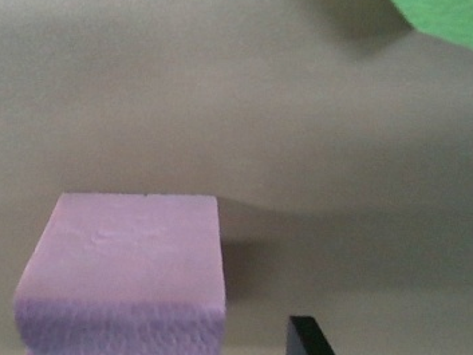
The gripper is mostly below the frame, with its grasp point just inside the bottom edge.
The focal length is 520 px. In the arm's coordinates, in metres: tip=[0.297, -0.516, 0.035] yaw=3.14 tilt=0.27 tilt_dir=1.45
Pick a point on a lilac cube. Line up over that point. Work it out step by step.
Lilac cube: at (123, 348)
Going straight down, the gripper lands at: (135, 342)
Error right in the image ~ -0.001 m
Error up in the image ~ 0.015 m
Image right, in the arm's axes = (cos(yaw), sin(yaw)) = (cos(3.14), sin(3.14)) = (-1.000, 0.002)
Image up, in the arm's axes = (-sin(yaw), cos(yaw)) = (-0.002, -1.000)
Move = error right * image right + error up * image up = -0.001 * (-1.000, 0.002) + 0.015 * (-0.002, -1.000) = (0.001, -0.015) m
Goal = tip + move = (0.297, -0.516) + (0.001, -0.015) = (0.298, -0.531) m
Distance to move = sqrt(0.001**2 + (-0.015)**2) = 0.015 m
Lined up before the move (within 0.02 m)? 0.015 < 0.02, so yes
